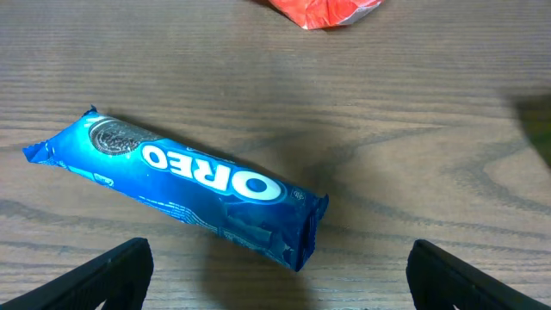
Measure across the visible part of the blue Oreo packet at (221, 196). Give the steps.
Physical span ≈ 16.9 cm
Edge pixels: (62, 131), (314, 234)
Span in pixels = sqrt((314 - 62)^2 + (234 - 131)^2) = 272 px
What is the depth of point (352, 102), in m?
0.22
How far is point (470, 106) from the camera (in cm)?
22.1
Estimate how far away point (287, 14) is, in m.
0.25
